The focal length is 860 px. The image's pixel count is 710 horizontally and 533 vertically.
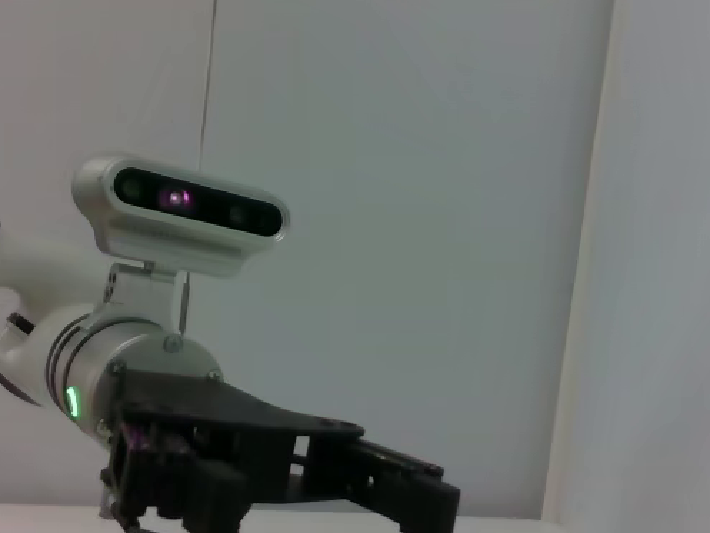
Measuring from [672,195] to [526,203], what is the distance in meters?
0.145

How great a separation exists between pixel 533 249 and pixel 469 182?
9.3 centimetres

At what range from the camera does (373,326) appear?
79.9 cm

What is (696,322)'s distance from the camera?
0.673 meters

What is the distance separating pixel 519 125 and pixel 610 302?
0.186 metres

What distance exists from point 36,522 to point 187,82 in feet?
1.231

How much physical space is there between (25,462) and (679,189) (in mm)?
584

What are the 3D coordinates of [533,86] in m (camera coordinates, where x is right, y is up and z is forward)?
(0.168, 0.169, 0.816)

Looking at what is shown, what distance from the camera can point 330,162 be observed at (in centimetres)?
76.9

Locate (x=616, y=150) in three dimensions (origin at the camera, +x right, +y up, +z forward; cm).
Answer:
(24.0, 10.6, 79.9)

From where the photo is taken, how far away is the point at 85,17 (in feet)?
2.298

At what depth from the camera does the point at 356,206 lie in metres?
0.781

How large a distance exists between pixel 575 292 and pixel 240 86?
1.213ft

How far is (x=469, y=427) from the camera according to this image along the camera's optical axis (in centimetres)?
83.0

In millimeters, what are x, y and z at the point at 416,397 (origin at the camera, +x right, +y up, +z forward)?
(58, -125, 817)

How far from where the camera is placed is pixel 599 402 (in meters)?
0.775

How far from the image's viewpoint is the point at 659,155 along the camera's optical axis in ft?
2.430

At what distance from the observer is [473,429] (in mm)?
831
